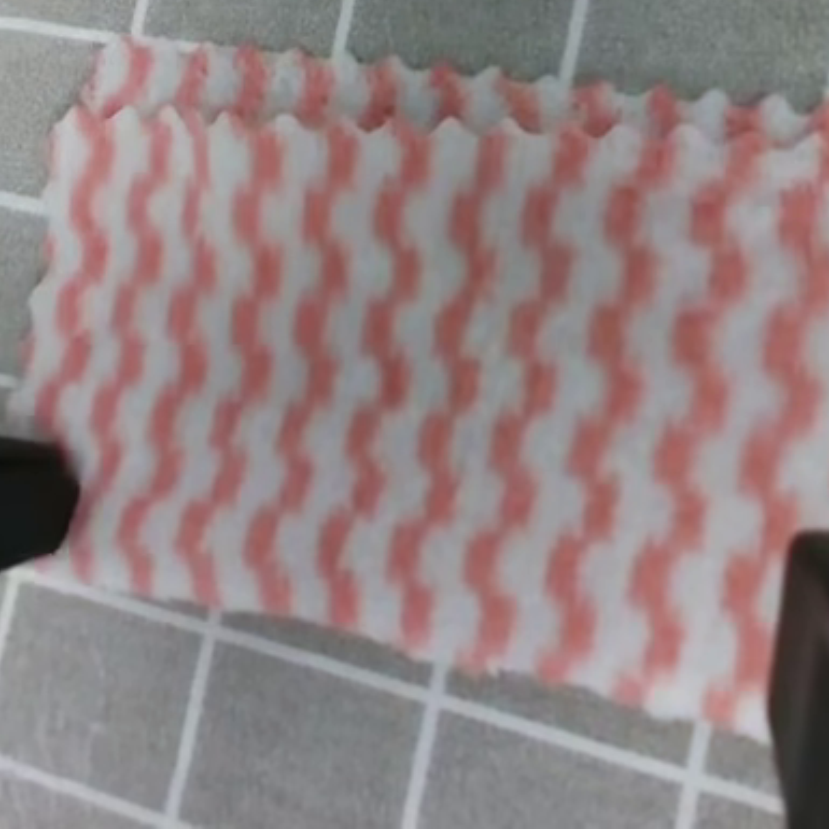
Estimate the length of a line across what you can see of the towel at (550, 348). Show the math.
Physical size ≈ 10.9 cm
Endpoints: (522, 672), (574, 90)
Apparent size = √((574 - 522)² + (672 - 90)²) = 584 px
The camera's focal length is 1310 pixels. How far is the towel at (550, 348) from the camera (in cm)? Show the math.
Depth = focal length · physical size / apparent size = 1310 · 10.9 / 584 = 24.5 cm
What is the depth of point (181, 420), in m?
0.268
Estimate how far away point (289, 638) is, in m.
0.257
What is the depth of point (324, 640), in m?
0.255
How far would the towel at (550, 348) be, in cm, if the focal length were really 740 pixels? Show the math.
Depth = focal length · physical size / apparent size = 740 · 10.9 / 584 = 13.8 cm
